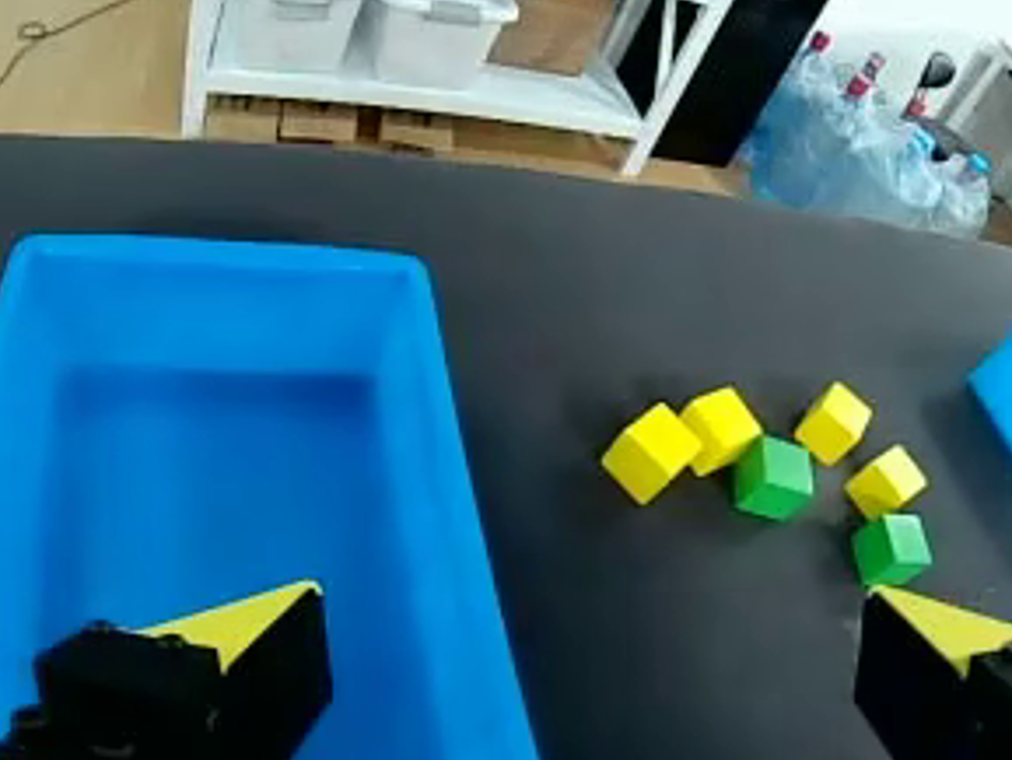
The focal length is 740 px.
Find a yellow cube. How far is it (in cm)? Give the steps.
Position in the image: (653, 450)
Endpoints: (620, 484), (682, 422)
Size in pixels = sqrt((682 - 620)^2 + (484 - 422)^2) = 88 px
Physical size ≈ 4.1 cm
Distance from the camera = focal length * physical size / size in pixels = 740 * 4.1 / 88 = 34.5 cm
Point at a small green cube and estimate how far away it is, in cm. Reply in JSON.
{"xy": [772, 471], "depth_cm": 35.4}
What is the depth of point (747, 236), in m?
0.542
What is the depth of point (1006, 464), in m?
0.495
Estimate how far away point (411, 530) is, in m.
0.262
